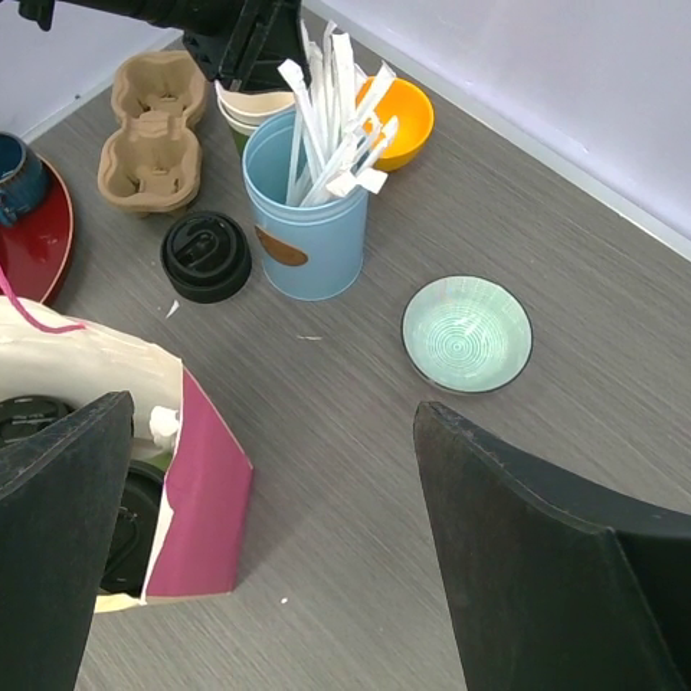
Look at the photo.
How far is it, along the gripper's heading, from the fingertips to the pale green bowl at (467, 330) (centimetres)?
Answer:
The approach-axis offset between the TCP and the pale green bowl at (467, 330) is 26.3 centimeters.
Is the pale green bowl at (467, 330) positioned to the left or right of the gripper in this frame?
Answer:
With respect to the fingers, the pale green bowl at (467, 330) is located on the right.
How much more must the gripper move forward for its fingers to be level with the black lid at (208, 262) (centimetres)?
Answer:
The black lid at (208, 262) lies ahead of the gripper tips, along the gripper axis, by 33.5 centimeters.
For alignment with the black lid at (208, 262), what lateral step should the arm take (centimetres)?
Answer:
The arm's lateral step to align the jaws with the black lid at (208, 262) is 7.1 centimeters left.
